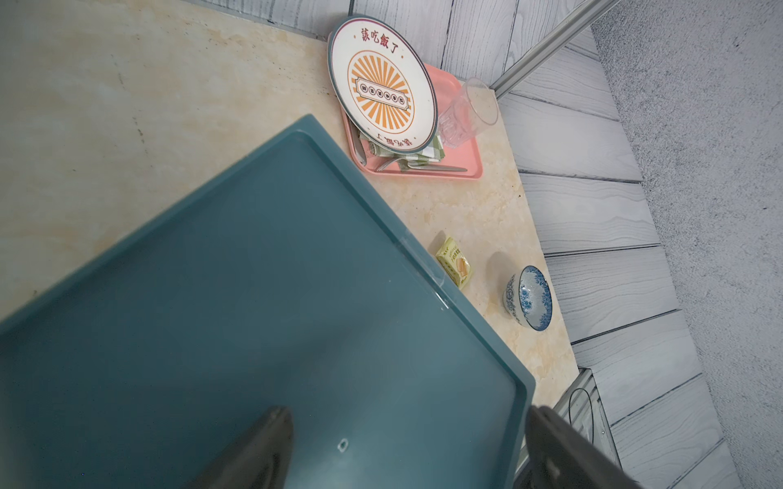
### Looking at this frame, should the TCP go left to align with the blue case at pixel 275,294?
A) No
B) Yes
B) Yes

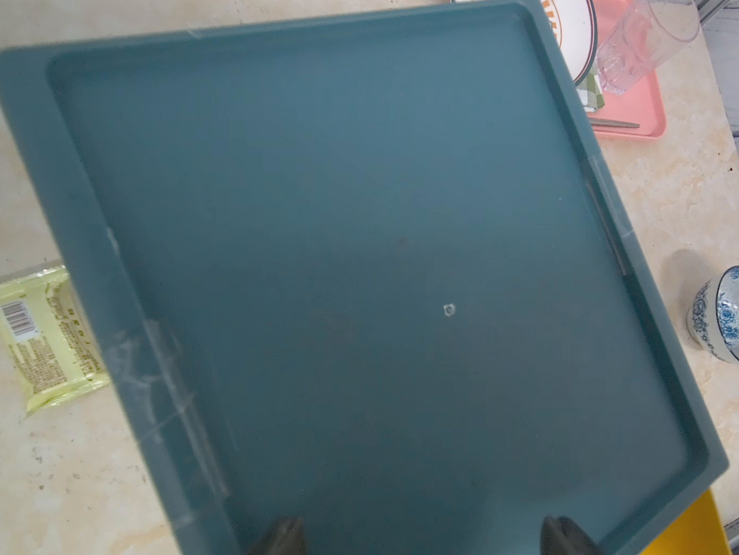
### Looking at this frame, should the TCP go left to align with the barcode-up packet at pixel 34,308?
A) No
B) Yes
B) Yes

